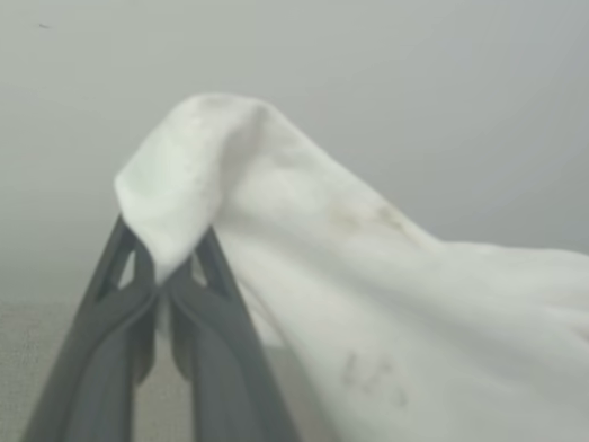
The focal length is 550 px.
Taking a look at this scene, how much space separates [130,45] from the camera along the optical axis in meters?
0.467

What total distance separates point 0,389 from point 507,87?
0.499 m

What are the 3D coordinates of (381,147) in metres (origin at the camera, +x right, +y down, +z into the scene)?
(0.083, -0.075, 0.570)

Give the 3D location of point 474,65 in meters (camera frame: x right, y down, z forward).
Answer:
(0.163, -0.144, 0.537)

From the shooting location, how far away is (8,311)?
0.353 m

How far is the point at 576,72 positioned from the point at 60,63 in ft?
1.573

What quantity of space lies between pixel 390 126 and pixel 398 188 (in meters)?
0.073

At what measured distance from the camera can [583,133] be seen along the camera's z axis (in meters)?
0.599

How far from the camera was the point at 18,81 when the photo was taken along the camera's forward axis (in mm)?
466

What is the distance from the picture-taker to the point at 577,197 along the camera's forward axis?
0.646 m

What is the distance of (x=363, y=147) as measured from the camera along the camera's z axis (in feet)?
1.858

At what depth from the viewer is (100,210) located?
55.5 cm

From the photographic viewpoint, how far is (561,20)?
526 mm

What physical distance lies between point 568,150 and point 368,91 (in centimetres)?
22.1

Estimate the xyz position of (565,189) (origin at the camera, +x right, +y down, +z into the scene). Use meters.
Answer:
(0.279, -0.035, 0.638)

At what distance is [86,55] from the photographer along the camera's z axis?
0.464m
